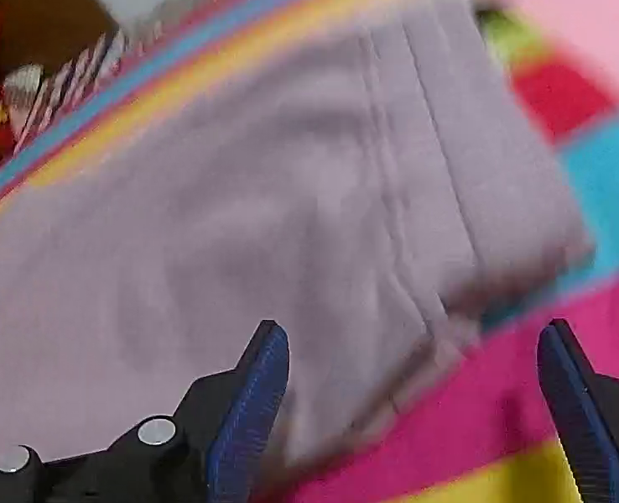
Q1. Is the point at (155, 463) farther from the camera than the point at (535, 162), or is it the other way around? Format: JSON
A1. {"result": "point at (535, 162)"}

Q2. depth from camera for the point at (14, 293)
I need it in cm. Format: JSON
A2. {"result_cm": 33.6}

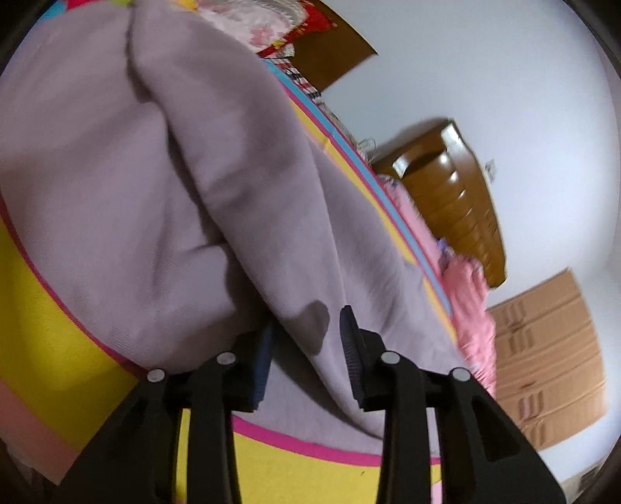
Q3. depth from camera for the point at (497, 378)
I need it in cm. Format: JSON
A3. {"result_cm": 170.5}

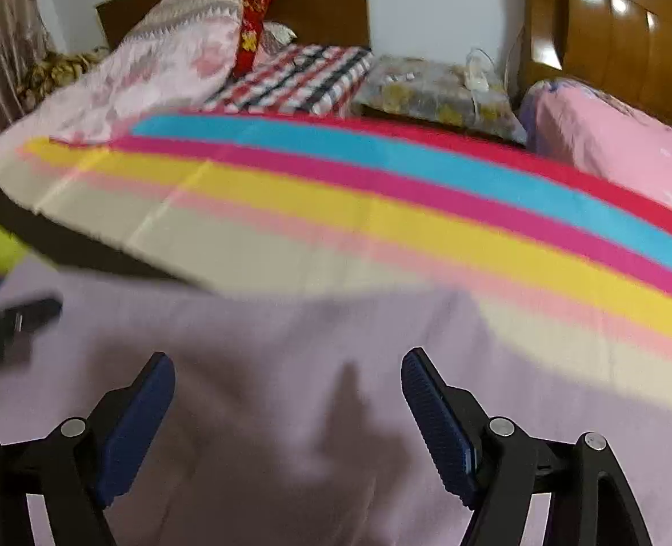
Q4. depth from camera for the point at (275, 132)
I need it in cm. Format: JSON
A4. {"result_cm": 36.3}

